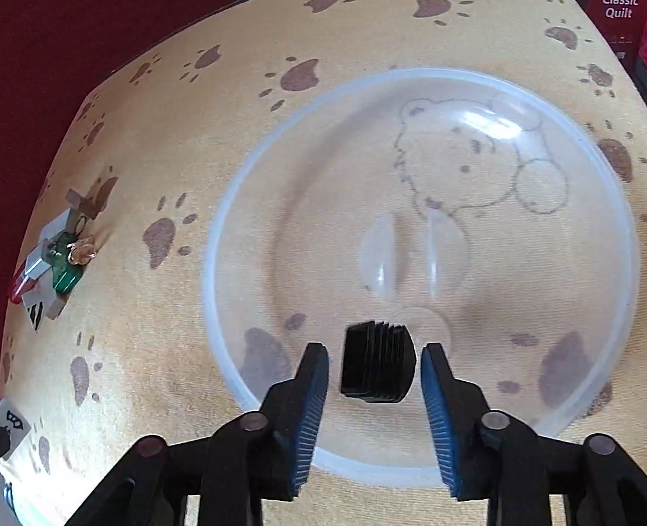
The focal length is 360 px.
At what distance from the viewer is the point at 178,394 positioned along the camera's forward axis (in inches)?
8.58

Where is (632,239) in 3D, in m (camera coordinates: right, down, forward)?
(0.138, -0.011, 0.118)

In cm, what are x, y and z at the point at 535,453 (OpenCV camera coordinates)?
(4.3, 4.1, 5.8)

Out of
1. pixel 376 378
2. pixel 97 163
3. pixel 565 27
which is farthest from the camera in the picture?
pixel 97 163

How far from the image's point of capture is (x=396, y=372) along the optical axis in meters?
0.117

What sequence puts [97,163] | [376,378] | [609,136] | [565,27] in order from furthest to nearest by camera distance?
[97,163], [565,27], [609,136], [376,378]

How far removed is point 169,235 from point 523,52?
12.33 inches

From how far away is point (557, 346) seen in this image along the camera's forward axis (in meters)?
0.145

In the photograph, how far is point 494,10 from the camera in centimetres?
23.8

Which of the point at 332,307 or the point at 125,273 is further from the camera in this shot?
the point at 125,273

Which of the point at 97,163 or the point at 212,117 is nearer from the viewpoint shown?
the point at 212,117

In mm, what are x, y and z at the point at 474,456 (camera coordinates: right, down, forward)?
(31, 43, 66)

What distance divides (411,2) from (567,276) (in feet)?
0.964

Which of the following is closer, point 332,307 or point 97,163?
point 332,307

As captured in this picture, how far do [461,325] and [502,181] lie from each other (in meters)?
0.087

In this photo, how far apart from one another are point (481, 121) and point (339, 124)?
94 millimetres

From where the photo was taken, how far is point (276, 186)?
0.230m

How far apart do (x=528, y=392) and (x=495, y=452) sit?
100mm

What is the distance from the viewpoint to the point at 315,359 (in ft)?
0.354

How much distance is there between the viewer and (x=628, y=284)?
0.113 m

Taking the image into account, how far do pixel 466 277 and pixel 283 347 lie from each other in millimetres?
108

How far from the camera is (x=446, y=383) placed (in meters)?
0.090

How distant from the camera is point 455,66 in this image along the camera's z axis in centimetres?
22.7
